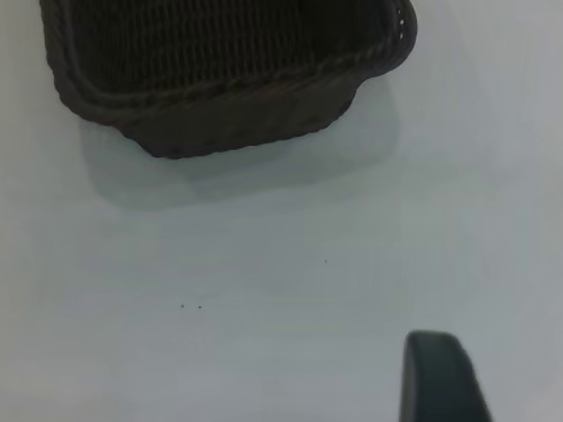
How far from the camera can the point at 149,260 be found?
467mm

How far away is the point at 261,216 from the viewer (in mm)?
487

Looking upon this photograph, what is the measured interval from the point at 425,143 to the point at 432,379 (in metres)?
0.425

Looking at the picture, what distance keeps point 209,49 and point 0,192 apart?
6.57 inches

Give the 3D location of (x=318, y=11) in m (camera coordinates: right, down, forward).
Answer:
(0.025, -0.133, 0.529)

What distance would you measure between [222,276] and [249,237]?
30mm

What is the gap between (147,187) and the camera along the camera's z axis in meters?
0.491

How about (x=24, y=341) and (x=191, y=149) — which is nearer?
(x=24, y=341)

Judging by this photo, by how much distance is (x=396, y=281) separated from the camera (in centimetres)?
47.2

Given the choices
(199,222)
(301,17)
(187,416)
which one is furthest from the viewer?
(301,17)

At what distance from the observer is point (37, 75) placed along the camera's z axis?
52.6 cm

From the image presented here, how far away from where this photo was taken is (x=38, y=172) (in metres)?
0.490

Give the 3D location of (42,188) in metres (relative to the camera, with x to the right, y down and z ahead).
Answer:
(-0.146, -0.014, 0.485)

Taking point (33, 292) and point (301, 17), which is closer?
point (33, 292)

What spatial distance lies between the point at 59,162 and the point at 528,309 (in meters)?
0.294

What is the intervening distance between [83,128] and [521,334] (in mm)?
293

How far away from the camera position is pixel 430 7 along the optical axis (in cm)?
58.0

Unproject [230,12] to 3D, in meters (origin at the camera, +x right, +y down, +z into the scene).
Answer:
(-0.035, -0.139, 0.557)

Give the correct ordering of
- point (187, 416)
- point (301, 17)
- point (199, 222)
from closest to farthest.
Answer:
1. point (187, 416)
2. point (199, 222)
3. point (301, 17)

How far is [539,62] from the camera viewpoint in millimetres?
561

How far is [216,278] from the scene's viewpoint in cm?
46.5

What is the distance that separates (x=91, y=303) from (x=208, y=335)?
0.227ft
